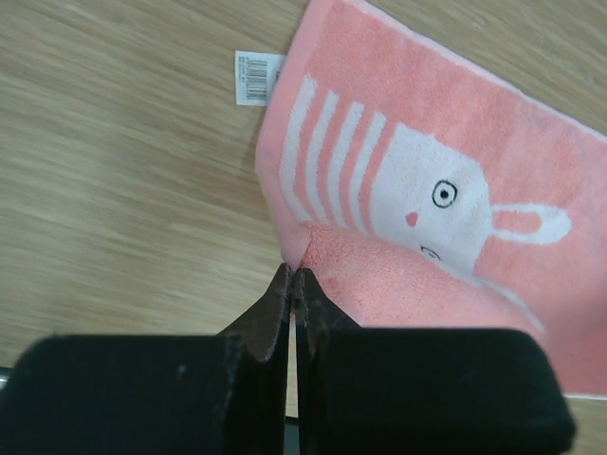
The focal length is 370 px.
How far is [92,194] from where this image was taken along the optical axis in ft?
0.72

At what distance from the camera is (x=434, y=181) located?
10.43 inches

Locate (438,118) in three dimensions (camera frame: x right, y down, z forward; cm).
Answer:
(9.2, -7.6, 25.5)

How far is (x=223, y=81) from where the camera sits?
222 millimetres

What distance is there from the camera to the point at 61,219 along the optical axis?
0.717ft

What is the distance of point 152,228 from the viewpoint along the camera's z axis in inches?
9.13

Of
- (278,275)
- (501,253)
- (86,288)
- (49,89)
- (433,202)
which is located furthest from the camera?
(501,253)

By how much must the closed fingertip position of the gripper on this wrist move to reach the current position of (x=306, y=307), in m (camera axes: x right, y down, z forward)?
(0.004, 0.002, -0.051)

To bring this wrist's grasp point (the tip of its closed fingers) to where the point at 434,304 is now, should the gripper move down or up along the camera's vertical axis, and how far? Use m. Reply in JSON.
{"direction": "down", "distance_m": 0.037}

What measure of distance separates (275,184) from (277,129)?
0.03m

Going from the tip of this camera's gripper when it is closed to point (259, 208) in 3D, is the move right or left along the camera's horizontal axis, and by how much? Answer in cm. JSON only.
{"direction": "left", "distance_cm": 2.6}

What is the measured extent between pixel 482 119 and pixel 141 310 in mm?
268

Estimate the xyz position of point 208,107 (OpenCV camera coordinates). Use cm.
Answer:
(-5.8, -7.3, 22.3)

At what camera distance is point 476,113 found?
261 mm

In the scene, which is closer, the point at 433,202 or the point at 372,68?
the point at 372,68

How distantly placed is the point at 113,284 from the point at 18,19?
0.502 feet

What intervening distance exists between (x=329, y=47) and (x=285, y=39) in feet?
0.09

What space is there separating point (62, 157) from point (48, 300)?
0.09 metres

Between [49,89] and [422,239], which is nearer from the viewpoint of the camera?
[49,89]

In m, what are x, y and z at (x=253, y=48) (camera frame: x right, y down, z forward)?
(-0.030, -0.108, 0.221)

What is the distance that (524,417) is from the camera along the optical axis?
30mm

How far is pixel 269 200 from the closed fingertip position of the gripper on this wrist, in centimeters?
10.1

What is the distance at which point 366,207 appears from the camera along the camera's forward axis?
0.840 feet

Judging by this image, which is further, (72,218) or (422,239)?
(422,239)

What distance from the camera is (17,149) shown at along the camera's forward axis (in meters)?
0.20

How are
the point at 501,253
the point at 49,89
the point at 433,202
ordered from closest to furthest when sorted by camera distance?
the point at 49,89 → the point at 433,202 → the point at 501,253
